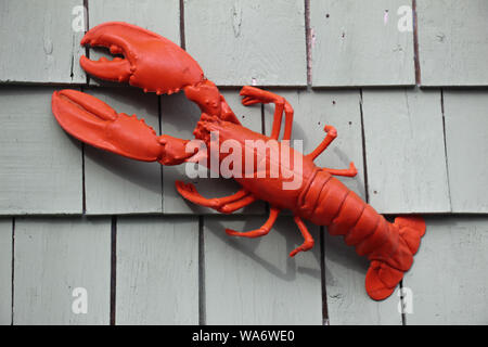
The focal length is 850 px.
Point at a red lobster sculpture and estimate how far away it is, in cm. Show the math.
Pixel: (218, 116)
Edges: (81, 61), (410, 259)
Size in pixels = √((410 - 81)² + (259 - 61)²) = 384 px
Actual size ≈ 38.0 cm
Distance from the camera = focal length × actual size / size in pixels = 850 × 38.0 / 384 = 84.1 cm
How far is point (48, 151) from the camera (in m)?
0.854
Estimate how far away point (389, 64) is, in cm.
89.9
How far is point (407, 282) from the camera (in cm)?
88.1
